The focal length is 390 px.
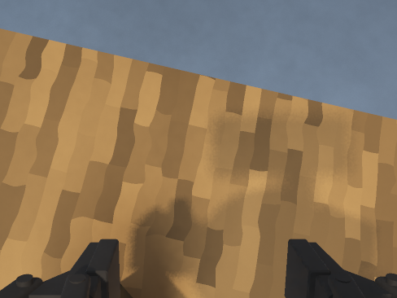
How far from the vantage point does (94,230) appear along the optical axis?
308 millimetres

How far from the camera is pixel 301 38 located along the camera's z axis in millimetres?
389

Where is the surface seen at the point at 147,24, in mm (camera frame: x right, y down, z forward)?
(-47, -115, 364)

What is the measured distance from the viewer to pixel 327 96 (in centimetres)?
37.7

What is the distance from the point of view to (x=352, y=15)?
408 millimetres

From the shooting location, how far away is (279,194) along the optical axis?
1.125ft

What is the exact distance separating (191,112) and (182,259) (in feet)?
0.415

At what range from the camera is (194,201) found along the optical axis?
0.328 m

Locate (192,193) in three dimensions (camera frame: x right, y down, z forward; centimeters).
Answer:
(-0.5, 3.7, 32.9)

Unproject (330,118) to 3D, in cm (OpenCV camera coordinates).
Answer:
(12.4, -2.8, 37.2)

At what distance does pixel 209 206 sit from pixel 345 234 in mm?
122

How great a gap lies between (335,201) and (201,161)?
12.4 cm

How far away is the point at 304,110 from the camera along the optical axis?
14.52 inches

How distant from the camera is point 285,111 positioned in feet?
1.198

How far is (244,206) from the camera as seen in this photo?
33.5 centimetres
